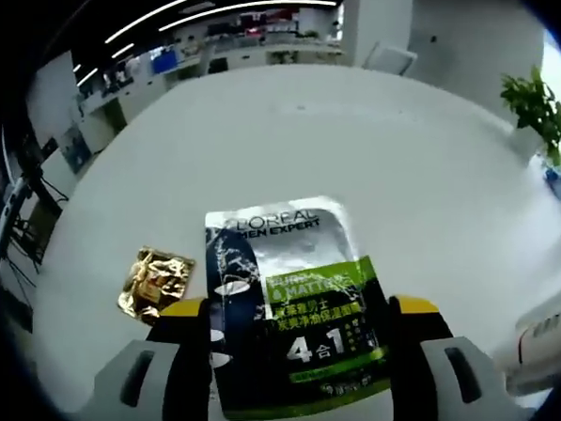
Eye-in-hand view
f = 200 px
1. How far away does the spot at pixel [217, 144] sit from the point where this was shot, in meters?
0.255
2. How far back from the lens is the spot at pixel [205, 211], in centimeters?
17.8
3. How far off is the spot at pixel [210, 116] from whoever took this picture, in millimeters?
328
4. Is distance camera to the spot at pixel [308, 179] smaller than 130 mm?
No
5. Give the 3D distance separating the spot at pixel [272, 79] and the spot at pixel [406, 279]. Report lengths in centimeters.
58.2
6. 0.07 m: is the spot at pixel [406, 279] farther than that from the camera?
Yes
